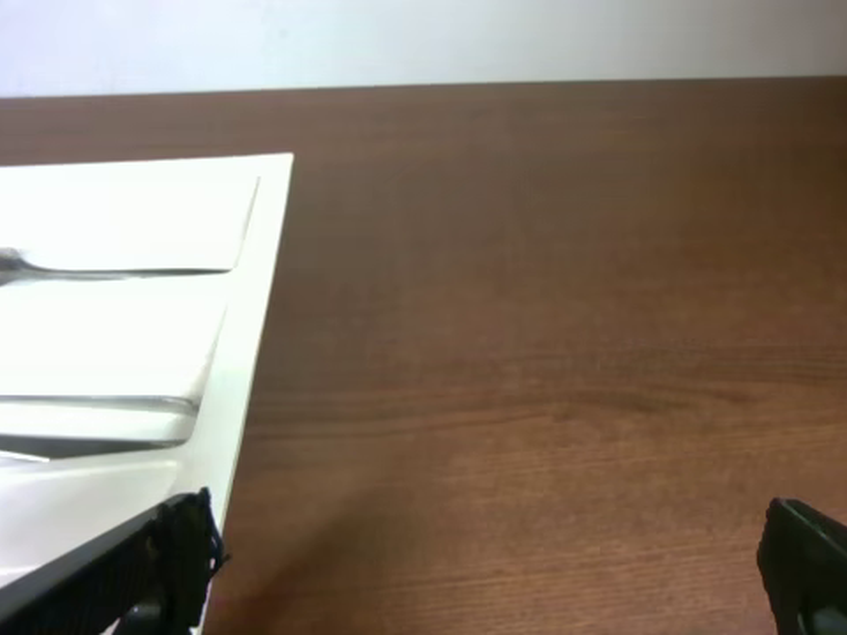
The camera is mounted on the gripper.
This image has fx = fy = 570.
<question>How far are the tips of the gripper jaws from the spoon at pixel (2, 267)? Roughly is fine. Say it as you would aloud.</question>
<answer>Fifteen inches.</answer>
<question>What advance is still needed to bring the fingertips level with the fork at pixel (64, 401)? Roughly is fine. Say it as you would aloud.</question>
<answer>Six inches.</answer>
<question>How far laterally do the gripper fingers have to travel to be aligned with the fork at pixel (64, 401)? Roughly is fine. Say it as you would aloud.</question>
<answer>Left eight inches.</answer>
